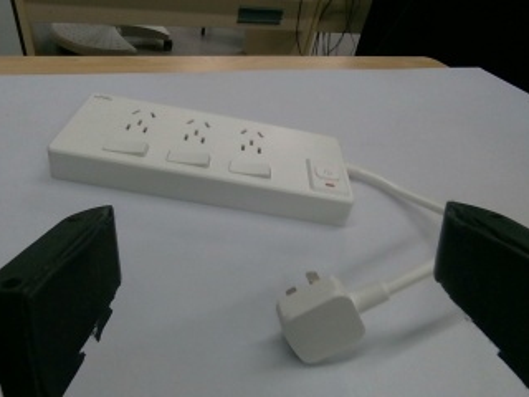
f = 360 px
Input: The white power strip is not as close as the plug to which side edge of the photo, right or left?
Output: right
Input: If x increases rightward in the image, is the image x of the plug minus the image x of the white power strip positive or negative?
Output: positive
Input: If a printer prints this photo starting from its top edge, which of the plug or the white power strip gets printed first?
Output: the white power strip
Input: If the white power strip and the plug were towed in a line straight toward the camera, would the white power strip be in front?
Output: no
